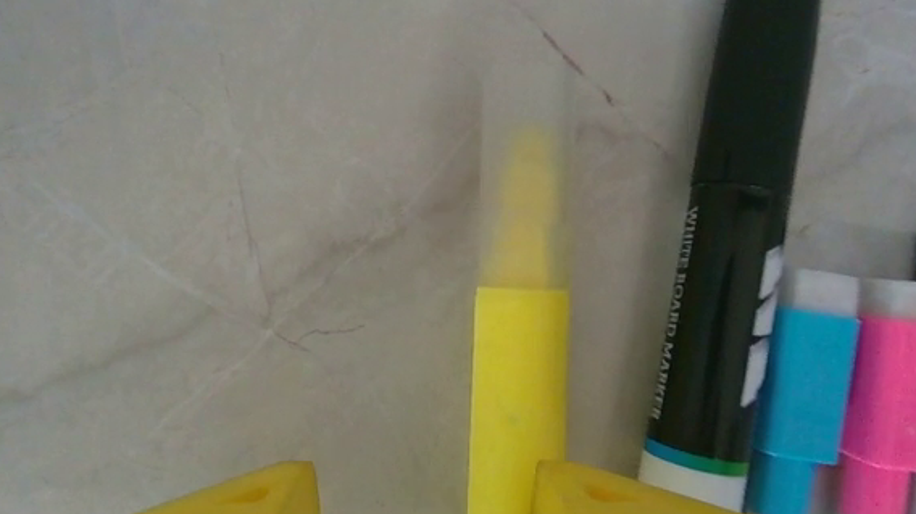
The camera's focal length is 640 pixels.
If the black marker at pixel column 729, row 255 is to end up where the yellow highlighter at pixel column 518, row 400 is now, must it go right or left in the camera view? Left.
If the image centre were the origin and the x-axis pointed right, would the black marker at pixel column 729, row 255's x value be negative or positive? Positive.
Turn the image a quarter turn counterclockwise. Which of the yellow highlighter at pixel column 518, row 400 or the black marker at pixel column 729, row 255 would then be further left? The black marker.
